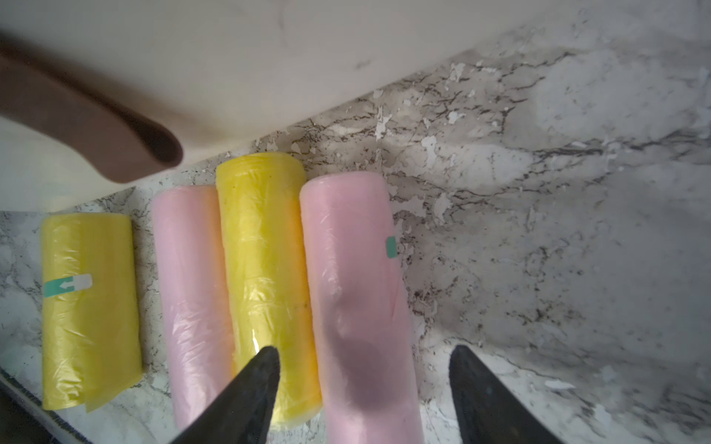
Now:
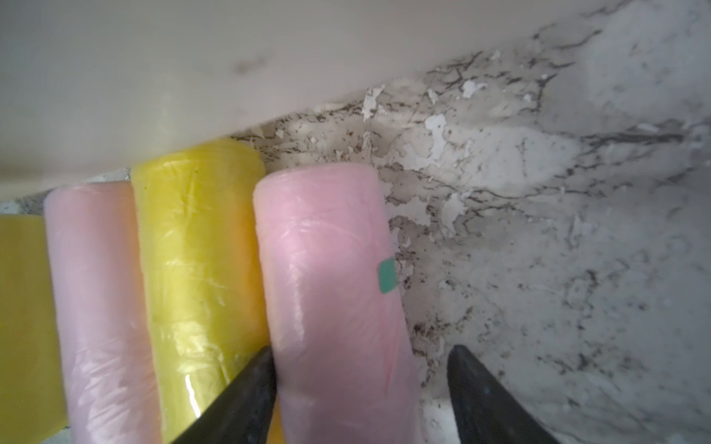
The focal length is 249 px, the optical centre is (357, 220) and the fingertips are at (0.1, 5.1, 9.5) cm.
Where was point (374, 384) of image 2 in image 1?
[382, 317]
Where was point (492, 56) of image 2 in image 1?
[469, 94]
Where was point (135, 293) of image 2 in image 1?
[217, 263]
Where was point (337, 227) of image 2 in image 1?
[358, 212]
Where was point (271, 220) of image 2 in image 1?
[312, 209]
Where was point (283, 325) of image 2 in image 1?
[323, 278]
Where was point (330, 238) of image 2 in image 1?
[353, 220]
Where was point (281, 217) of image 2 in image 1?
[319, 206]
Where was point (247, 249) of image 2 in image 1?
[293, 232]
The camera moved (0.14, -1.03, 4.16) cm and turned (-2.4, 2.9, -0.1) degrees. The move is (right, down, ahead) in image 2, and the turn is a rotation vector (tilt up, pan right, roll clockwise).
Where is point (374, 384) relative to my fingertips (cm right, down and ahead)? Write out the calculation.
Match in image 1: (382, 317)
Lens distortion: small
Corrected for the turn = (382, 317) rotated by (2.4, -2.9, 0.1) degrees = (369, 305)
Shift in y = 305 − 384 = -79 px
Pixels from centre = 305 − 220 = 85 px
Depth = (focal length × move down − pixels from centre × move ahead) ÷ shift = (249 × (-1.03) − 85 × 4.16) ÷ (-79) = (-256.47 − 353.6) ÷ (-79) = -610.07 ÷ (-79) = 7.7 cm
Right of the camera ≈ 0.5 cm
Down from the camera ≈ 4.7 cm
From the fingertips = (right, down, depth) − fingertips = (0.5, 4.7, 7.7) − (0.1, 5.1, 9.5) = (0.4, -0.4, -1.8) cm
Between the fingers? maybe
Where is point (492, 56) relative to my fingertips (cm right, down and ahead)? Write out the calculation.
Match in image 1: (469, 94)
Lens distortion: small
Corrected for the turn = (469, 94) rotated by (2.4, -2.9, 0.1) degrees = (457, 84)
Shift in x = 457 − 492 = -35 px
Pixels from centre = 457 − 357 = 100 px
Depth = (focal length × move right − pixels from centre × move ahead) ÷ shift = (249 × 0.14 − 100 × 4.16) ÷ (-35) = (34.86 − 416) ÷ (-35) = -381.14 ÷ (-35) = 10.9 cm
Right of the camera ≈ 5.9 cm
Down from the camera ≈ -6.7 cm
From the fingertips = (right, down, depth) − fingertips = (5.9, -6.7, 10.9) − (0.1, 5.1, 9.5) = (5.8, -11.8, 1.4) cm
Between the fingers? no
